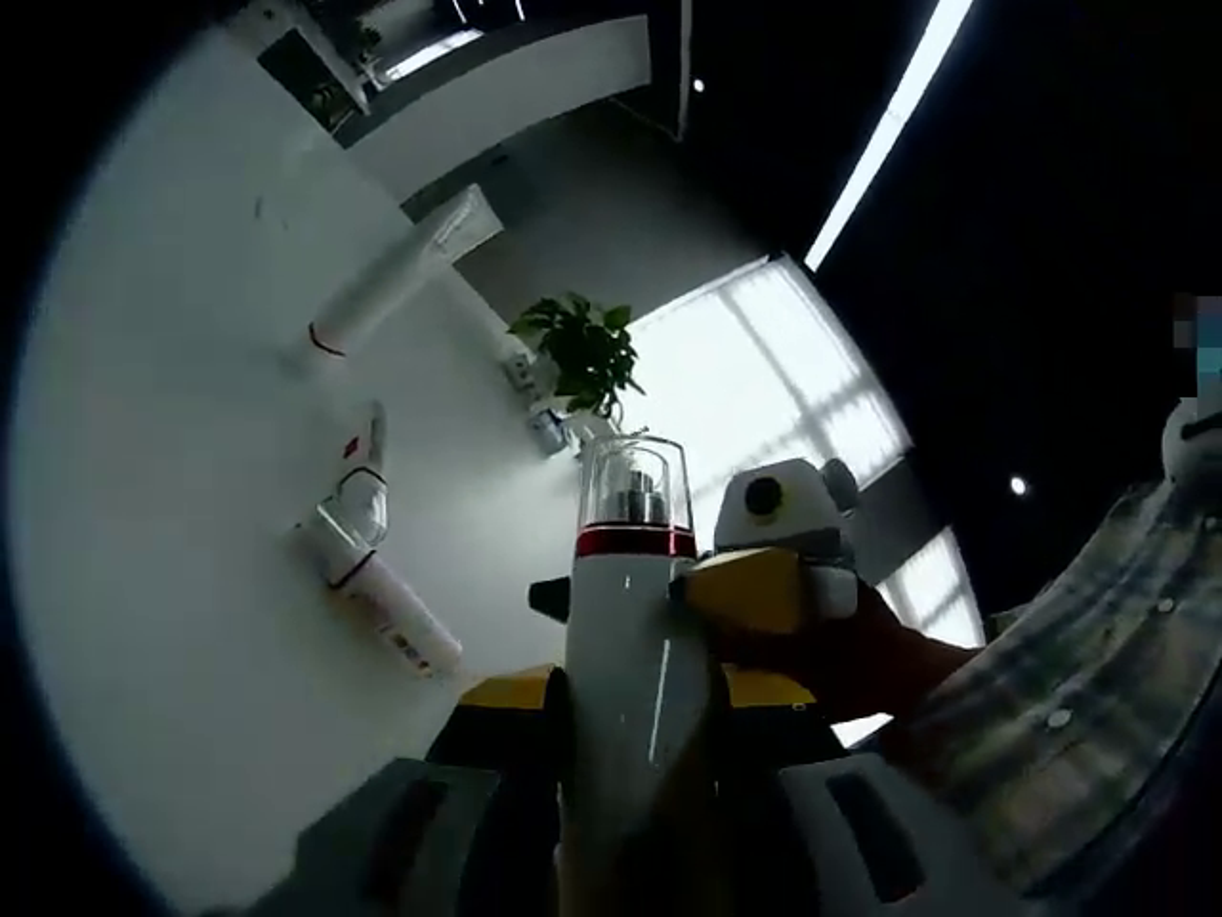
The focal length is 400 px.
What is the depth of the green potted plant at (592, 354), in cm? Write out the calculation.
Real size ≈ 27.2 cm
Opposite edges: (536, 363), (635, 349)
Apparent size = sqrt((635 - 536)^2 + (363 - 349)^2) = 100 px
Distance from the camera = focal length * real size / apparent size = 400 * 27.2 / 100 = 108.8 cm
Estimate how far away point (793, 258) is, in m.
2.414
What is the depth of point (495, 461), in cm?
55.5
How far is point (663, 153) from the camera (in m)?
2.423
